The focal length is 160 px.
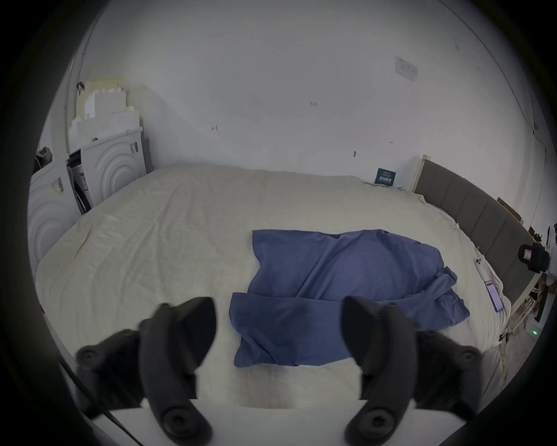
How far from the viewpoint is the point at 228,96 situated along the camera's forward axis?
2.725 feet

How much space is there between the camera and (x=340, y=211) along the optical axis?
61.4 centimetres

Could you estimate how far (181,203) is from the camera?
561 mm

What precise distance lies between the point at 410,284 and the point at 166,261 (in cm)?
63.2

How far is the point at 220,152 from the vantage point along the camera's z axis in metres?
1.044

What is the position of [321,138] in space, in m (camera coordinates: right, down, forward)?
(0.281, -0.559, 0.975)

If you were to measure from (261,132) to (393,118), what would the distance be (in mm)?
951

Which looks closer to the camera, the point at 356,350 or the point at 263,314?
the point at 356,350

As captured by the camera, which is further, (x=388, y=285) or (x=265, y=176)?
(x=265, y=176)

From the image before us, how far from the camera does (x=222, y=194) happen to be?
64.8 cm

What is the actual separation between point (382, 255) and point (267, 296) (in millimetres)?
349

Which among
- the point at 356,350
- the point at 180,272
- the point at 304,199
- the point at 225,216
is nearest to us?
the point at 356,350

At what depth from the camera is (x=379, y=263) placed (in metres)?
0.393

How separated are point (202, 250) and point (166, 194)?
436mm

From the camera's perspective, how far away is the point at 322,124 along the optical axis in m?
0.920

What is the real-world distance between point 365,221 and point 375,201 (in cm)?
26.1

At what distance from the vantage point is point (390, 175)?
1.067 m

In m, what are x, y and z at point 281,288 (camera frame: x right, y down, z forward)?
(0.005, 0.133, 0.320)

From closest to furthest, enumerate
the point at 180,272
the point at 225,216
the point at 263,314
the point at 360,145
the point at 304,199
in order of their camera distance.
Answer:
the point at 263,314, the point at 180,272, the point at 225,216, the point at 304,199, the point at 360,145

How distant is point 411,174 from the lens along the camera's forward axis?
3.413 ft

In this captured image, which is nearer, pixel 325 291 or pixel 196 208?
pixel 325 291

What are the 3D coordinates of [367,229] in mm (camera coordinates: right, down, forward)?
(313, 21, 527)

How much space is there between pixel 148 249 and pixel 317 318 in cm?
44.9
